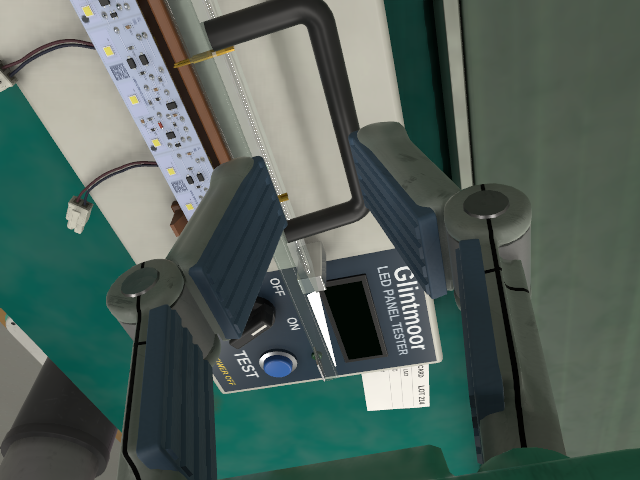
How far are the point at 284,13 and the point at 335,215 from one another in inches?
2.68

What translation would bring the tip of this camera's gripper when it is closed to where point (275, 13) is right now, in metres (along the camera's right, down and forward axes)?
(-0.011, -0.049, 0.006)

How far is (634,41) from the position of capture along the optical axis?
0.818 feet

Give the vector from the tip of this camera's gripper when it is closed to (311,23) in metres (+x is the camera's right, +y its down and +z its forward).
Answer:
(-0.001, -0.048, 0.009)

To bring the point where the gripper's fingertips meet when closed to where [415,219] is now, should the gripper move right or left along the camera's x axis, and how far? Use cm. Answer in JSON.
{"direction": "right", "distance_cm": 1.9}

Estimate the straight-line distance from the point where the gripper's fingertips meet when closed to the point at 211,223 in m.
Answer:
0.030

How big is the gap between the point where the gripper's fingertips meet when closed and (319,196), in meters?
0.151

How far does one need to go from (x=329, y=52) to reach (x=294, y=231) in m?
0.062

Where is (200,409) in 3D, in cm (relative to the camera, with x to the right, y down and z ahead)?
(-2.1, 3.0, 8.9)

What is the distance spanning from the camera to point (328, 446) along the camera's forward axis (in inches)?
22.00

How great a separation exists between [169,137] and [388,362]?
22.6cm

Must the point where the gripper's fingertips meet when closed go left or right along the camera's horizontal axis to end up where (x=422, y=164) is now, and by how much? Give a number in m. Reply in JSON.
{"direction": "right", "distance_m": 0.022}

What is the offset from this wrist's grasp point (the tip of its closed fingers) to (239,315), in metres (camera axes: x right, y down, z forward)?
(-0.017, 0.027, -0.016)

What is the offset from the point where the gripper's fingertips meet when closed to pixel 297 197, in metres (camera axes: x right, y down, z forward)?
(-0.012, -0.013, 0.151)

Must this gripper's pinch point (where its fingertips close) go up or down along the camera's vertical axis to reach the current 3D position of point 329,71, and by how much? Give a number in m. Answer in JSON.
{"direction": "up", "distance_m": 0.038}

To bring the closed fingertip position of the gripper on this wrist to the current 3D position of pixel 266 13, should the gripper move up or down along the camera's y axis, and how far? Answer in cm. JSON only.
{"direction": "up", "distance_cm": 4.9}

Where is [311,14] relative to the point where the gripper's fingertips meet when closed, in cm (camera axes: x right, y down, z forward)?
(-0.1, -4.9, 0.7)

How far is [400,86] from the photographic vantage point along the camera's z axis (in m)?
0.294

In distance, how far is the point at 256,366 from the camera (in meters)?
0.376

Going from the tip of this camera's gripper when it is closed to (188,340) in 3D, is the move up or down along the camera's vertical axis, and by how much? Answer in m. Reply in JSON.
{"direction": "down", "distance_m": 0.029}
